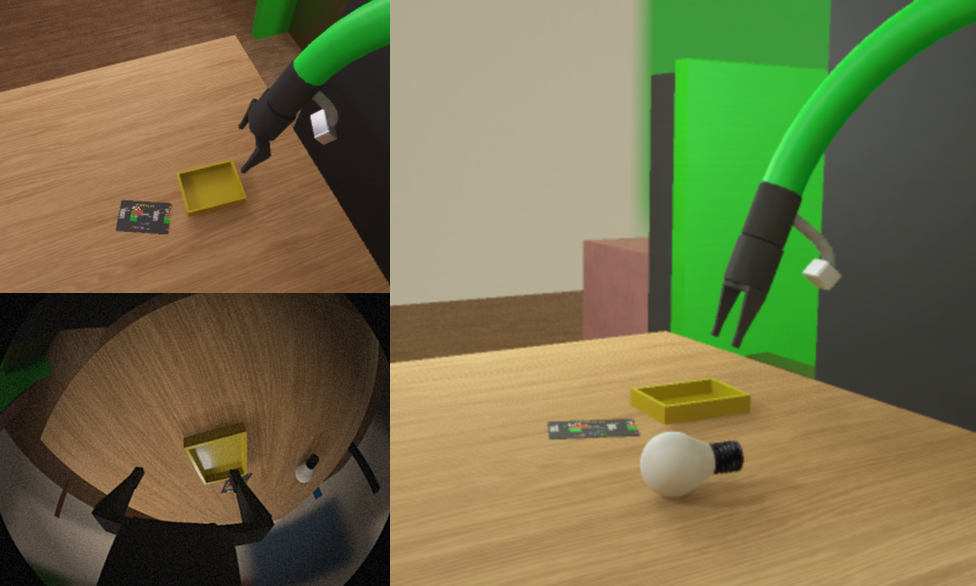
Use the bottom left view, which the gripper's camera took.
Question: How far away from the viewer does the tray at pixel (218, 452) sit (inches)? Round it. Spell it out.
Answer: Seven inches

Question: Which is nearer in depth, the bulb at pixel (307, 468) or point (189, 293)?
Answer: The bulb at pixel (307, 468)

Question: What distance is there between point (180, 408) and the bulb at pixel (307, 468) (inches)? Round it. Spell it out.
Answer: Eleven inches

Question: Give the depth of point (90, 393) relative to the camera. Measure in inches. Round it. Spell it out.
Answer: Four inches

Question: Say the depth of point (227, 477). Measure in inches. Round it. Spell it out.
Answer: Eight inches

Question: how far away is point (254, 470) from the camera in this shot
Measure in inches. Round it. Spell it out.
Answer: Nine inches

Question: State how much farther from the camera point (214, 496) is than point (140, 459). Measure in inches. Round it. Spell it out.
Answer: Five inches

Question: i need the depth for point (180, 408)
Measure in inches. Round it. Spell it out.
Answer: Five inches

